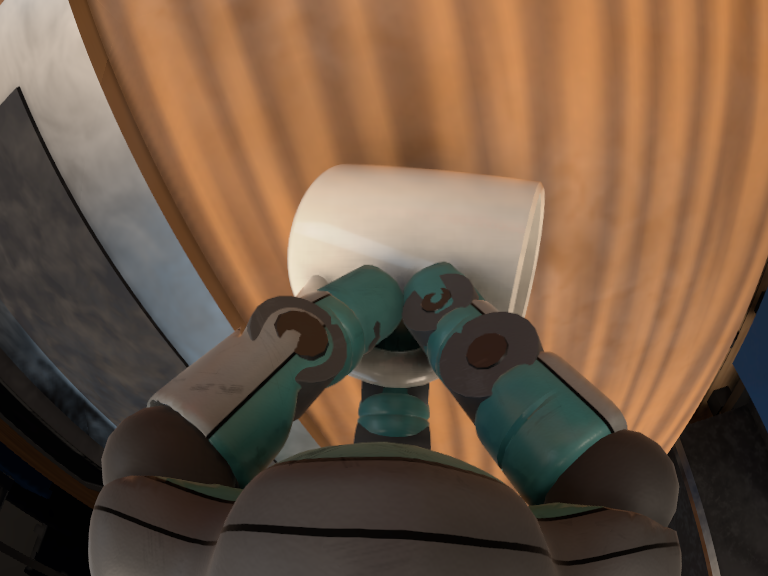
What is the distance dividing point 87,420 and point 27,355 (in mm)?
158

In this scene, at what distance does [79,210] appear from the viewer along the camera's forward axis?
0.791 ft

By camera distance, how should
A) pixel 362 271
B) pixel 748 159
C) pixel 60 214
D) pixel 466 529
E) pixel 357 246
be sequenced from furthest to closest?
pixel 60 214
pixel 748 159
pixel 357 246
pixel 362 271
pixel 466 529

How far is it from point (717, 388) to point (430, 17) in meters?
2.511

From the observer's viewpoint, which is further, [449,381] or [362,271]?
[362,271]

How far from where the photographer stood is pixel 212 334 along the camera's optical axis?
32.0 cm

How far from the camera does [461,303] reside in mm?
97

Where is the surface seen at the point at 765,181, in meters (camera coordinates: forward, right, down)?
(0.203, 0.311, -0.087)

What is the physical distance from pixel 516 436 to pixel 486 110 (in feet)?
0.650

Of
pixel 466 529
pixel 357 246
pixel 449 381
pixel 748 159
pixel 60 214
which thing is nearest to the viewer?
pixel 466 529

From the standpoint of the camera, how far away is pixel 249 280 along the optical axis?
0.302 m

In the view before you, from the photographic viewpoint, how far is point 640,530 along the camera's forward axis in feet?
0.126

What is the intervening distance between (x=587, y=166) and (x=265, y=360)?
0.236 metres

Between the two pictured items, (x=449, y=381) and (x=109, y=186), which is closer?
(x=449, y=381)

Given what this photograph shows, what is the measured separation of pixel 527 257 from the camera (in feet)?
0.626

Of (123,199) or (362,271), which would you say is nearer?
(362,271)

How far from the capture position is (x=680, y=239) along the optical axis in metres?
0.248

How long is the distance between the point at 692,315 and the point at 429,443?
13.47 inches

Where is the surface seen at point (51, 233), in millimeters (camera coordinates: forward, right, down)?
(253, -289, -47)

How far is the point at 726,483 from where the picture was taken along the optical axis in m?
1.223

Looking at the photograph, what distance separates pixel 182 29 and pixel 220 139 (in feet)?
0.257

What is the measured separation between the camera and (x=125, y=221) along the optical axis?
0.816ft

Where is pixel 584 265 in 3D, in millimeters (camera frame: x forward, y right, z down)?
(272, 153, -17)
